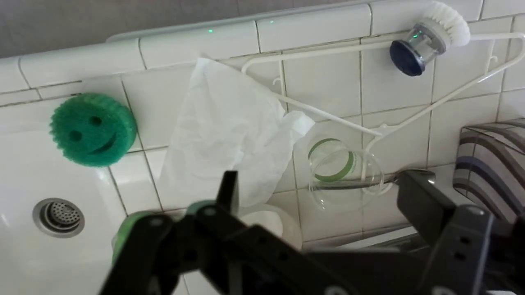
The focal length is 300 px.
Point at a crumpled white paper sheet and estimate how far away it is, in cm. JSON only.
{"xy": [230, 135], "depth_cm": 44.6}
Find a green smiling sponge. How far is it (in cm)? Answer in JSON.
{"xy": [93, 130], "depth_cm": 39.5}
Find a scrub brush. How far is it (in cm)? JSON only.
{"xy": [426, 41], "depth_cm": 38.4}
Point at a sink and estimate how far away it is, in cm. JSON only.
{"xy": [24, 164], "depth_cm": 44.7}
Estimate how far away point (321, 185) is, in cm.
50.1
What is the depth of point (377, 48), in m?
0.426
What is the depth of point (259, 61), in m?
0.416
